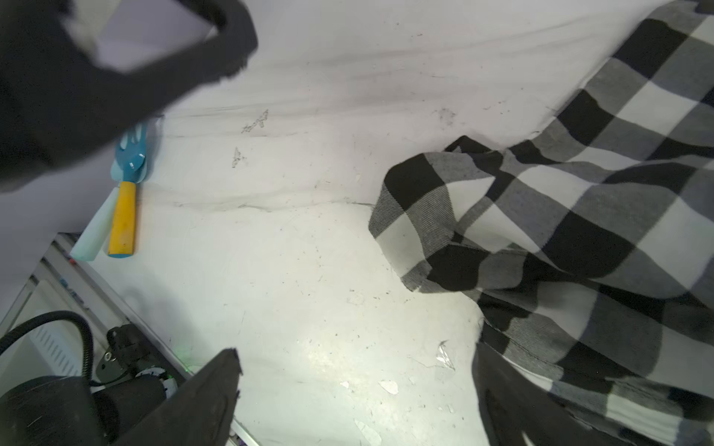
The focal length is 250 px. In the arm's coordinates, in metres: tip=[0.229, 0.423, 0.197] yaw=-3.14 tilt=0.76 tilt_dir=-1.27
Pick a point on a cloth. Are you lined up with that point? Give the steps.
Cloth: pixel (566, 226)
Spot straight below the gripper: (397, 311)
Offset right in the image ≈ 0.124 m
Offset up in the image ≈ 0.060 m
Image right, in the arm's axes = (cos(yaw), sin(yaw)) = (cos(-3.14), sin(-3.14)) = (-1.000, -0.002)
Image up, in the arm's axes = (-sin(yaw), cos(yaw)) = (0.002, -1.000)
Move = offset right * image right + offset up * image up = 0.124 * (-1.000, -0.002) + 0.060 * (0.002, -1.000) = (-0.124, -0.060) m
Goal = tip + move = (0.229, 0.423) + (-0.124, -0.060) = (0.105, 0.363) m
Length of the move = sqrt((-0.124)^2 + (-0.060)^2) = 0.138 m
Lined up (within 0.02 m)? 0.138 >= 0.02, so no
